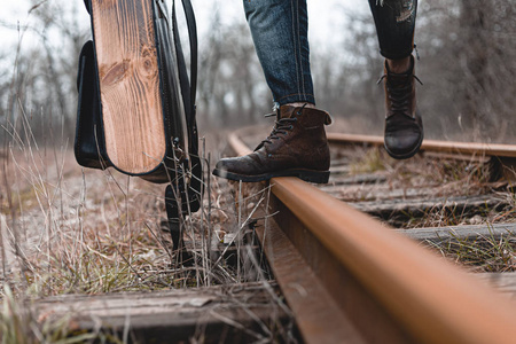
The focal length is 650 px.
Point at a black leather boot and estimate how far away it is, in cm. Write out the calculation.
Location: (401, 114)
Opposite edges: (404, 158), (411, 56)
Size in pixels = √((411 - 404)² + (158 - 56)²) = 102 px
Actual size ≈ 30.6 cm
Depth = focal length × actual size / size in pixels = 650 × 30.6 / 102 = 195.0 cm
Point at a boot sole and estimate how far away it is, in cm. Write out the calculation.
Location: (280, 173)
Opposite edges: (213, 174), (329, 174)
Size in pixels = 329 - 213 = 116 px
Actual size ≈ 27.9 cm
Depth = focal length × actual size / size in pixels = 650 × 27.9 / 116 = 156.3 cm
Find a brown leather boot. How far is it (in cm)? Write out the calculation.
Location: (286, 150)
Opposite edges: (215, 174), (330, 122)
Size in pixels = √((330 - 215)² + (174 - 122)²) = 126 px
Actual size ≈ 29.9 cm
Depth = focal length × actual size / size in pixels = 650 × 29.9 / 126 = 154.2 cm
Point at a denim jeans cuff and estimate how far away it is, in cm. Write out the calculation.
Location: (296, 99)
Opposite edges: (275, 100), (314, 98)
Size in pixels = √((314 - 275)² + (100 - 98)²) = 39 px
Actual size ≈ 9.3 cm
Depth = focal length × actual size / size in pixels = 650 × 9.3 / 39 = 155.0 cm
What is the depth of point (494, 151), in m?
1.971
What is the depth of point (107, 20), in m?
1.386
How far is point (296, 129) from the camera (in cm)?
151.8
